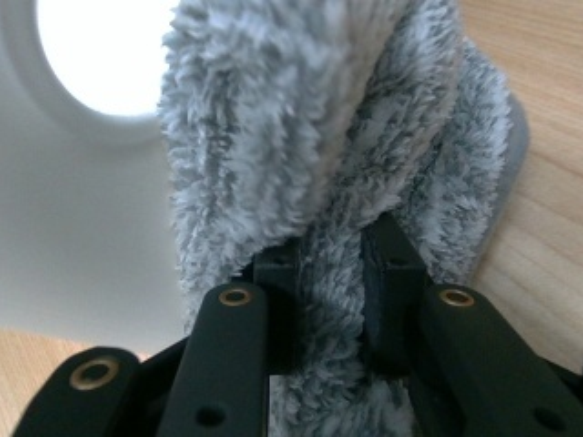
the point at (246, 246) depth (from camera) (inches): 3.4
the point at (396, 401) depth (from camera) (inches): 3.4
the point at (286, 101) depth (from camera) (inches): 2.9
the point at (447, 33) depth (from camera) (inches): 3.4
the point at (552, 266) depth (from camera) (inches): 4.6
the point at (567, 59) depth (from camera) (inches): 5.7
